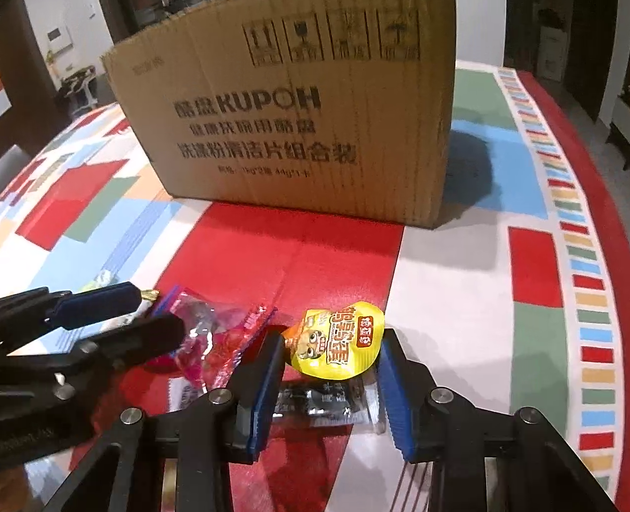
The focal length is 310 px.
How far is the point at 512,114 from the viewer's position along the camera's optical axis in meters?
0.272

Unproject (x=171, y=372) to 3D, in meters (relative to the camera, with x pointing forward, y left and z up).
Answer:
(0.155, 0.084, -0.067)

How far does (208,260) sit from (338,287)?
95mm

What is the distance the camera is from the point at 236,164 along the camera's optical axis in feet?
0.650

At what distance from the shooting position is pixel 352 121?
143mm

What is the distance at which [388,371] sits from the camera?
96 millimetres

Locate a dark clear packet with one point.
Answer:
(320, 402)

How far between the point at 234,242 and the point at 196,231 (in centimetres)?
4.1

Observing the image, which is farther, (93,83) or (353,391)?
(93,83)

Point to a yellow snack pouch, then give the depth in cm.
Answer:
(335,341), 11.3 cm

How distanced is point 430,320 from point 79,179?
529mm

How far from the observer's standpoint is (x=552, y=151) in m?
0.220

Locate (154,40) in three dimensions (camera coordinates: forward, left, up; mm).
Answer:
(130, 97, 127)

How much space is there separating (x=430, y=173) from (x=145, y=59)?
0.614ft

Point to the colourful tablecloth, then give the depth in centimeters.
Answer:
(533, 260), 15.6 centimeters

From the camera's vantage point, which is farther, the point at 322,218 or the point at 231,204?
the point at 231,204

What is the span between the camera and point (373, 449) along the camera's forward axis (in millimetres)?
115

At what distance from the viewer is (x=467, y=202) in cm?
19.7

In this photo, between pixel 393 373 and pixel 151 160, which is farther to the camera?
pixel 151 160

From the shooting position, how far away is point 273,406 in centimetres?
9.1
